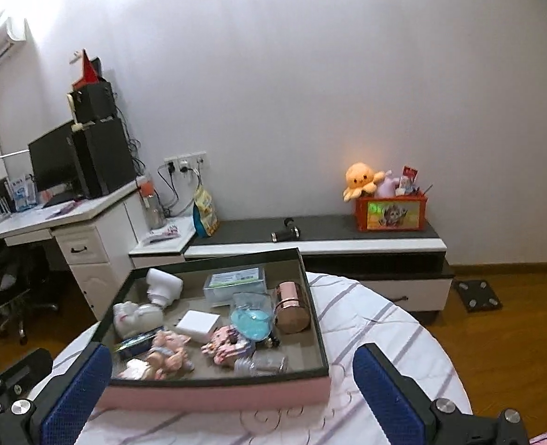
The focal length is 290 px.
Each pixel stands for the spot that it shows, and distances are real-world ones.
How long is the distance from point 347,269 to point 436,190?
701mm

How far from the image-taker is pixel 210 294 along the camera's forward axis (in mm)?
395

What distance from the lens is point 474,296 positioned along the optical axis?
4.217 ft

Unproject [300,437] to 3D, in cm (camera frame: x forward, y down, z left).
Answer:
(21.5, 19.7, -3.3)

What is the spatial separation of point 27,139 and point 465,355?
2.987 meters

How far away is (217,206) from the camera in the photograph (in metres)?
1.555

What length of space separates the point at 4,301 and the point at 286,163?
1.930 m

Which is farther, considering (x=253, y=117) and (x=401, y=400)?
(x=253, y=117)

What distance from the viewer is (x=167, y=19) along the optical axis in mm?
1164

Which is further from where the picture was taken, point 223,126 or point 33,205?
point 33,205

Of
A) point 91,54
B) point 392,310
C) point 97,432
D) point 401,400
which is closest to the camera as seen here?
point 401,400

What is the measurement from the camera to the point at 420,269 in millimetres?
1136

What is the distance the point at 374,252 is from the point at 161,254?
3.081 ft

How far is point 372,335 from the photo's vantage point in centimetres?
32.6

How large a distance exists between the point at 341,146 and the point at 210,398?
4.284ft

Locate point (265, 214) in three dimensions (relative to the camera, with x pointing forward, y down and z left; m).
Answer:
(1.542, -0.041, 0.044)

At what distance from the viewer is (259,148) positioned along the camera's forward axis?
4.629ft

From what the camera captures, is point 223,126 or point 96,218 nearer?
point 96,218

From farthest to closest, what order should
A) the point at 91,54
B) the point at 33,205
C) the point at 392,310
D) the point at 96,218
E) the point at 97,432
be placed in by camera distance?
the point at 33,205
the point at 91,54
the point at 96,218
the point at 392,310
the point at 97,432

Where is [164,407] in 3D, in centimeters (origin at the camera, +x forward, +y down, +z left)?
(24.2, 19.4, 11.1)

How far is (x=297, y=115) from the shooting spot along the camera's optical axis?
1323mm

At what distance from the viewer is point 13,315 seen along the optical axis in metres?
1.328

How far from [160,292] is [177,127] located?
122.2 centimetres
